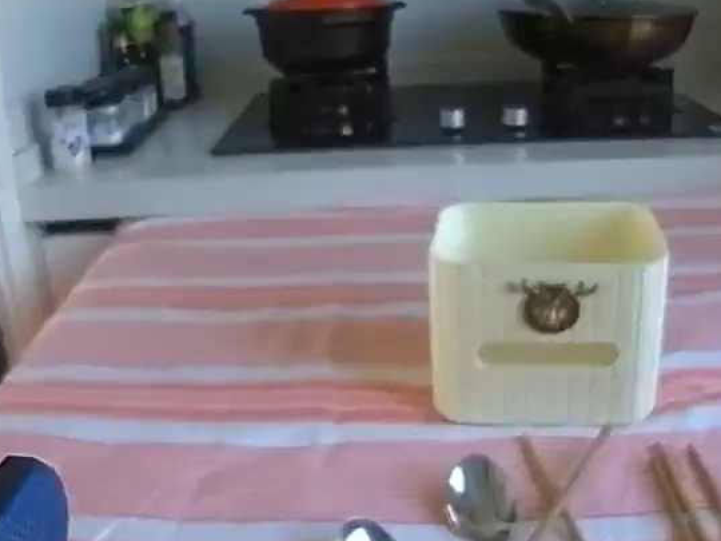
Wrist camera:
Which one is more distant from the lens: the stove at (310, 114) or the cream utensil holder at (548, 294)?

The stove.

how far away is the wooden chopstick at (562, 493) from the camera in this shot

19.3 inches.

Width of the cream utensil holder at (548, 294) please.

6.2 inches.

